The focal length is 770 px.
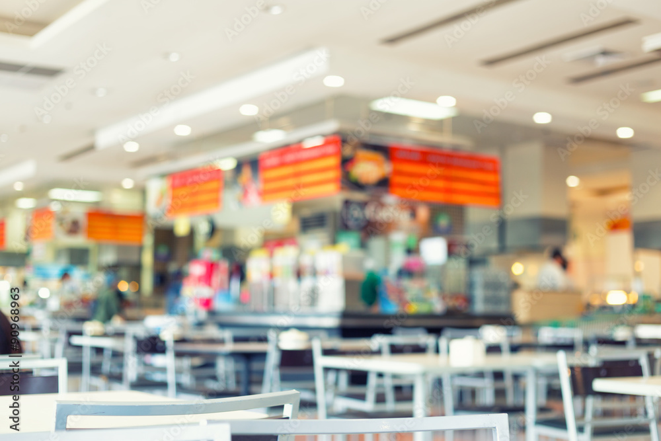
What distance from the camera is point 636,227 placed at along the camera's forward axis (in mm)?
8852

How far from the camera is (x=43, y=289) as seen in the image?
40.7ft

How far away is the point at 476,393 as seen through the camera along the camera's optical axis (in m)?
6.67

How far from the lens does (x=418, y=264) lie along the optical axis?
30.3ft

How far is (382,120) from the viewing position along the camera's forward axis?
6.47 m

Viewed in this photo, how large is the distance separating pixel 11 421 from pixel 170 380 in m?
2.64

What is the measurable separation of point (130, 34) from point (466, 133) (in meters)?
3.29

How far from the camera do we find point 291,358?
3.73 meters

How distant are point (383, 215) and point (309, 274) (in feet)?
3.21

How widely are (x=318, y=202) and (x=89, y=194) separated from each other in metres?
4.88

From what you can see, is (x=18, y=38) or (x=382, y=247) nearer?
(x=18, y=38)

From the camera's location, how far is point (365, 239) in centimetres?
848

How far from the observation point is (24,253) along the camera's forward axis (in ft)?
40.7

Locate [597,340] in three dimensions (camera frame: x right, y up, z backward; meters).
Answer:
(1.92, -0.87, -5.52)

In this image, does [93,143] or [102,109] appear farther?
[93,143]

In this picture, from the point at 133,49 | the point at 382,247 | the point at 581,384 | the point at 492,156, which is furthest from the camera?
the point at 382,247

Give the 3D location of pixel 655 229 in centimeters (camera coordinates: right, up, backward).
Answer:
(365, -10, -862)

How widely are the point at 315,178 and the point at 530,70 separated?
6.28ft

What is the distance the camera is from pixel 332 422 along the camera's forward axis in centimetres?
111

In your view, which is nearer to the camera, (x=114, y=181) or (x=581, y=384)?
(x=581, y=384)

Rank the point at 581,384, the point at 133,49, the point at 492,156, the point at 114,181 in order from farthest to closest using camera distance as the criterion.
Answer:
the point at 114,181, the point at 492,156, the point at 133,49, the point at 581,384

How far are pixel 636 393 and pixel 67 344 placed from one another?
16.3 ft

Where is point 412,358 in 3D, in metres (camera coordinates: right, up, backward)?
(0.39, -0.66, -3.65)
